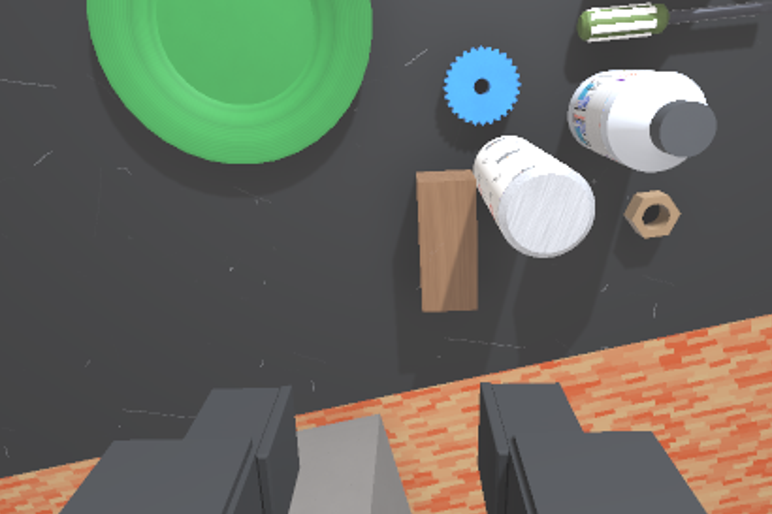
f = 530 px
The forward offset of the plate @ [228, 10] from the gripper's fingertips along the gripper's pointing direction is 316 mm.
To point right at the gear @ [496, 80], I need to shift 71 mm to the right and 60 mm up.
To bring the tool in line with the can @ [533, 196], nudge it right.
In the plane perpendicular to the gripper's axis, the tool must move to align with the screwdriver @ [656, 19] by 178 mm to the right and 101 mm up.
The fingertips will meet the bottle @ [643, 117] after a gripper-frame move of 140 mm to the right, 43 mm up and 211 mm forward.
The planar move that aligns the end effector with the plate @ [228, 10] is 121 mm to the left and 108 mm up.
